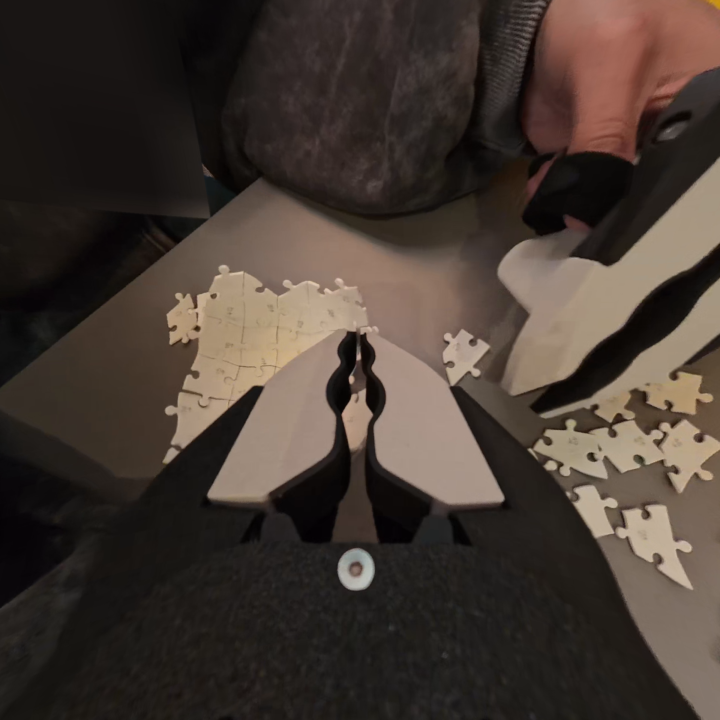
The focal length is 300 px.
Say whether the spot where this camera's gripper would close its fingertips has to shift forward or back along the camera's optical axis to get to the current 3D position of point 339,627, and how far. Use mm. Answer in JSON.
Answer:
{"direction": "back", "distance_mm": 100}

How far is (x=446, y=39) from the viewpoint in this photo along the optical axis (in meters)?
0.166

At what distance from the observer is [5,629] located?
0.440ft

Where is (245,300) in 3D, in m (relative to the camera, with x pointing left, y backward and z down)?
(0.077, -0.203, -0.040)

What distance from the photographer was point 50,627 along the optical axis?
0.142 m

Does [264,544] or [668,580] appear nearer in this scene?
[264,544]

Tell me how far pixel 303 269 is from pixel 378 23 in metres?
0.156

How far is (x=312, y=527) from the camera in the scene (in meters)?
0.194

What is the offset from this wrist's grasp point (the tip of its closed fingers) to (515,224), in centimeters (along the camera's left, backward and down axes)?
(-12.3, -9.6, -9.7)

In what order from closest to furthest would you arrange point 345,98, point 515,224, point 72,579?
point 72,579, point 345,98, point 515,224

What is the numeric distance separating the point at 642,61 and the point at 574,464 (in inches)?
7.49

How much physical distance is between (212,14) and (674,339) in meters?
0.352

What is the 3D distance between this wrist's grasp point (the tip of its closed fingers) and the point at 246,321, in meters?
0.097

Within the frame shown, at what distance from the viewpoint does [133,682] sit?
0.038 m

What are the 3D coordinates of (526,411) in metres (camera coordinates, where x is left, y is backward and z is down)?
(-0.110, -0.199, 0.034)

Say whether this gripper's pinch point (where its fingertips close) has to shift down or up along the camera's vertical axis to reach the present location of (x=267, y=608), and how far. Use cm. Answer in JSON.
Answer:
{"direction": "down", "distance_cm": 4.7}

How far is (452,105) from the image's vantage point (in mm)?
183

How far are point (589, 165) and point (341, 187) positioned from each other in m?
0.176

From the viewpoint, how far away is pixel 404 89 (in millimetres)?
188

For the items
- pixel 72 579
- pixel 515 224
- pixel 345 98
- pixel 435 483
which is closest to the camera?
pixel 435 483

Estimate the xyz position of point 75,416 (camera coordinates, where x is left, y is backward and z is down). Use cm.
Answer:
(22.1, -23.5, 4.4)

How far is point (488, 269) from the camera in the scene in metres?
0.231

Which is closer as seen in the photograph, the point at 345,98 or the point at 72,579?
the point at 72,579

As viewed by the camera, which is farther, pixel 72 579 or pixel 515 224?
pixel 515 224

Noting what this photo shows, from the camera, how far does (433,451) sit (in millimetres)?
74

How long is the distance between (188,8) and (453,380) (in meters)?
0.327

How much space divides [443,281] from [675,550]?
0.690ft
